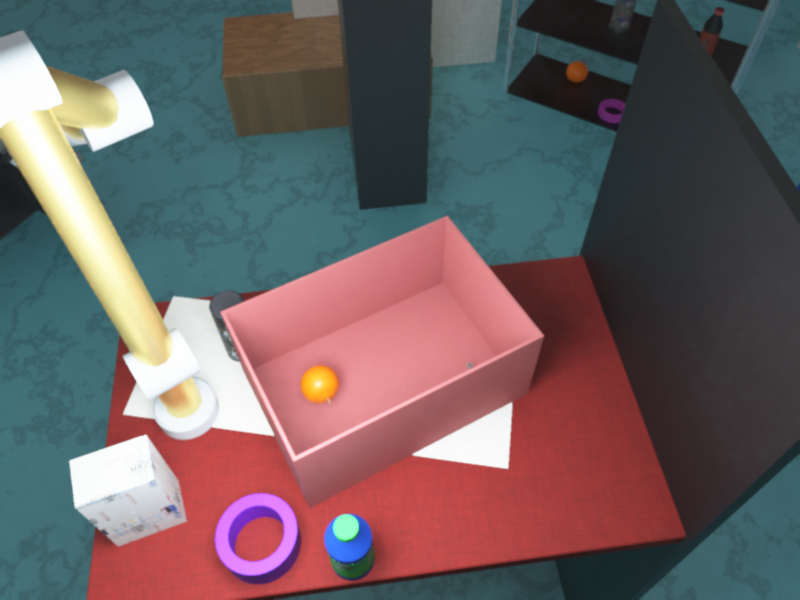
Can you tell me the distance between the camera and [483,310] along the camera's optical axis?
1.122 metres

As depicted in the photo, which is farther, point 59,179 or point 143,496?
point 143,496

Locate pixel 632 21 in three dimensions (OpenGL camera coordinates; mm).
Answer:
(852, 1020, -2563)

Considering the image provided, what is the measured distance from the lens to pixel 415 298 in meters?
1.222

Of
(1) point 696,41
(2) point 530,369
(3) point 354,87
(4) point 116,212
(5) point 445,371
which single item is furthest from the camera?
(4) point 116,212

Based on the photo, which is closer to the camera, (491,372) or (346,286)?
(491,372)

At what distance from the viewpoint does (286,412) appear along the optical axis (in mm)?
1095

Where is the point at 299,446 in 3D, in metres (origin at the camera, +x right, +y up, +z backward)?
(-0.152, -0.222, -1.061)

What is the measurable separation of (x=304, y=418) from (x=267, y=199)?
152.2 cm

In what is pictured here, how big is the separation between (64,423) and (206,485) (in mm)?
1152

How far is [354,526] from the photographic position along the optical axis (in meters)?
0.860

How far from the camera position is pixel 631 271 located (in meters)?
1.065

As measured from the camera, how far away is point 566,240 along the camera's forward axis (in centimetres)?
234.8

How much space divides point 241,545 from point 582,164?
2001mm

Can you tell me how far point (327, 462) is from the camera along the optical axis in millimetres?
923

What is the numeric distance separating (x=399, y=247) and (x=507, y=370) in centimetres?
25.9

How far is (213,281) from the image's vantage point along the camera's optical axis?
226.2 cm
